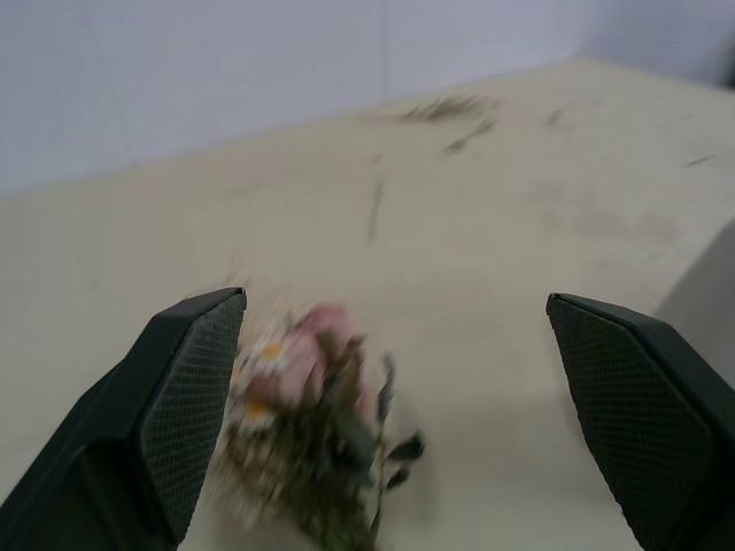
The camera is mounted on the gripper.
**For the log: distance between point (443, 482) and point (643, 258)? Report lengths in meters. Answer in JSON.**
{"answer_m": 0.263}

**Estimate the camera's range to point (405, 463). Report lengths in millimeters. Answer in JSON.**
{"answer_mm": 228}

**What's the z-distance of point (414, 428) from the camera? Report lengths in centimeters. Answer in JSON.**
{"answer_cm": 24.0}

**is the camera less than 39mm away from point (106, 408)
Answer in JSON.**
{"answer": false}

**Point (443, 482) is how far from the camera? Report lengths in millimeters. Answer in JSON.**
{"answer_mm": 223}

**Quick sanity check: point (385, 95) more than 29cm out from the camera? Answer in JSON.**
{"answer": true}

